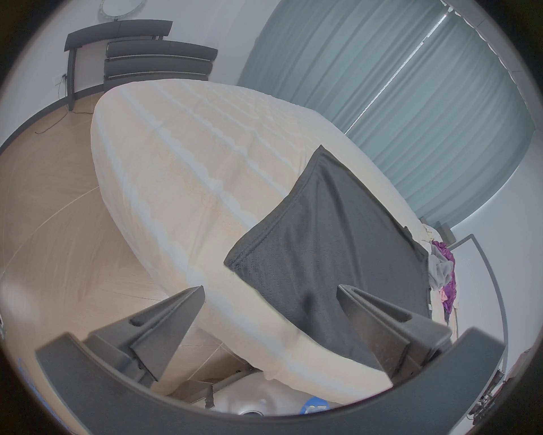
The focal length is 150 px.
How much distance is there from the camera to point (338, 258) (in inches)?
7.08

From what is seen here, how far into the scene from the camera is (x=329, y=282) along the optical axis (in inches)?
5.97

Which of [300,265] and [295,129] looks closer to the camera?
[300,265]

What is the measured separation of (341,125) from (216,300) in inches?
69.91

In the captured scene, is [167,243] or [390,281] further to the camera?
[390,281]

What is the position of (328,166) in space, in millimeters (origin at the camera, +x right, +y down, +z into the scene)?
(139, -125, 331)

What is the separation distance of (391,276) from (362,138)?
1564 millimetres

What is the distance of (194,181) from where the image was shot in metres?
0.145

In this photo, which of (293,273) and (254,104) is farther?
(254,104)

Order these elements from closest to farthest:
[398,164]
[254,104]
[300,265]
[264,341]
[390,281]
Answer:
1. [264,341]
2. [300,265]
3. [390,281]
4. [254,104]
5. [398,164]

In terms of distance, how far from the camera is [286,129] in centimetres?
36.1

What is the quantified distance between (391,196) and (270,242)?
818 mm

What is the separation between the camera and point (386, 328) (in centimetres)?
4.3

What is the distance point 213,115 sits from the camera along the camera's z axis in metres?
0.236

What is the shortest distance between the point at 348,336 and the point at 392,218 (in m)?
0.419

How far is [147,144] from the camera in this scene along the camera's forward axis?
14.0 cm

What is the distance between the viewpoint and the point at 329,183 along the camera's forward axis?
11.08 inches

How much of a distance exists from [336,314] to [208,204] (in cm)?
18.0

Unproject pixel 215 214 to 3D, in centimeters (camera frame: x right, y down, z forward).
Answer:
(-5.5, -0.3, 13.9)

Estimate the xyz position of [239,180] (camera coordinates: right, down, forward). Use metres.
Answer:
(-0.040, -0.045, 0.176)

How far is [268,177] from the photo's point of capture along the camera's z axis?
0.209m

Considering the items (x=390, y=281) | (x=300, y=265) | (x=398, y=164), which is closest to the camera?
(x=300, y=265)

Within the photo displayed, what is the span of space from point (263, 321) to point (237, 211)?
0.109 m
